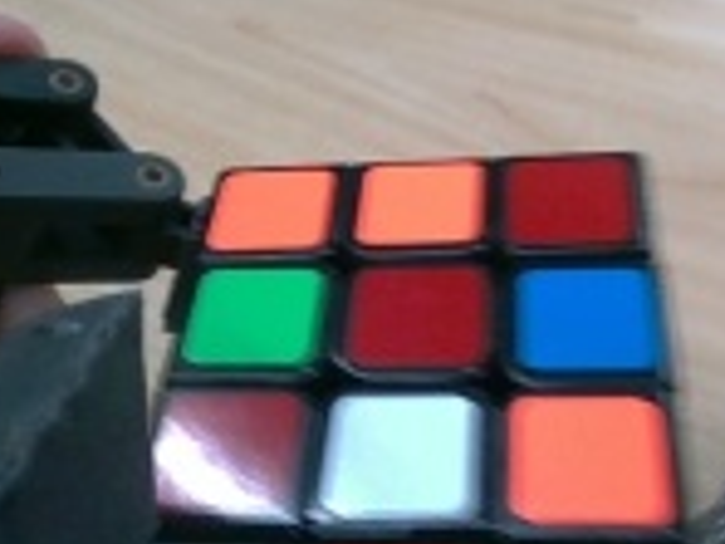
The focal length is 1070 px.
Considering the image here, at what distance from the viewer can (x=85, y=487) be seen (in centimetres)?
7.7

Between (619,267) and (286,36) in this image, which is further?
(286,36)

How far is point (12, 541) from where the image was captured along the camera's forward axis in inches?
2.57

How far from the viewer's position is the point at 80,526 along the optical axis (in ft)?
0.25

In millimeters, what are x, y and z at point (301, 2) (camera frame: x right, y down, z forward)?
(-24, -106, 423)

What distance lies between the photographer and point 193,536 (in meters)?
0.11

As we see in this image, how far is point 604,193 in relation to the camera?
5.28 inches

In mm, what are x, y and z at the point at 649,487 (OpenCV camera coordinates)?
(29, 22, 105)

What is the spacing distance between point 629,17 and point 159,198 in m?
0.25

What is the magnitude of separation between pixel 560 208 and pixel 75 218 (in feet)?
0.22

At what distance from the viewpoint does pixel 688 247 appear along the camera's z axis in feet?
0.91

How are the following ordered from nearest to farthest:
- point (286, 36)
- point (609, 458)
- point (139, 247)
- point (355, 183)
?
point (609, 458), point (355, 183), point (139, 247), point (286, 36)

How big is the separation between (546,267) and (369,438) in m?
0.03

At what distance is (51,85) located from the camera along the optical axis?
0.16 meters

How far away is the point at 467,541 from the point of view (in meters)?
0.10

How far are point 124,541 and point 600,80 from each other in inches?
11.30

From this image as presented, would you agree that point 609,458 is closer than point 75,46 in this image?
Yes

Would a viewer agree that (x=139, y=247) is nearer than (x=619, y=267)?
No

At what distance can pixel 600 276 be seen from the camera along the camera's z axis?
0.410ft

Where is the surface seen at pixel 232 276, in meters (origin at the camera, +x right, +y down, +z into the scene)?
(-0.016, 0.001, 0.133)

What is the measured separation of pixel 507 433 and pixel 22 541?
5.8cm

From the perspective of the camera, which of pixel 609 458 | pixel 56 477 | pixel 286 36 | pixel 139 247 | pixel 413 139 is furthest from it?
pixel 286 36

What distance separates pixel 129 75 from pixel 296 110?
3.14 inches
